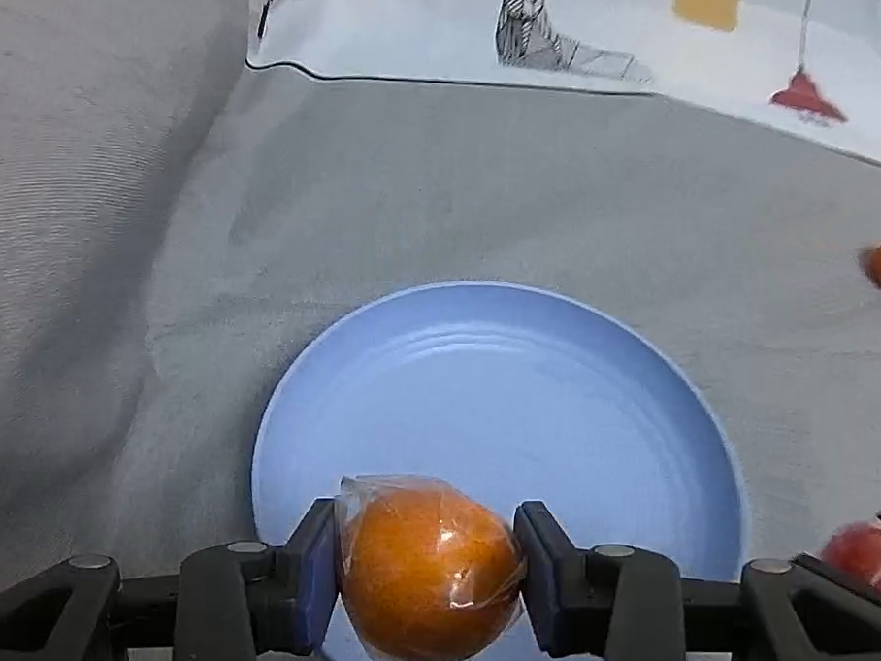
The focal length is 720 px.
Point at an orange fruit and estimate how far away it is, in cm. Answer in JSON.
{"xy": [430, 568], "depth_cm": 11.8}
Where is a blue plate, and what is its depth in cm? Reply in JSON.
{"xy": [510, 392], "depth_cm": 31.6}
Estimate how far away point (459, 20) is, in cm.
52.2
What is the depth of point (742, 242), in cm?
41.9
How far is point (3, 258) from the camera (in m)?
0.170
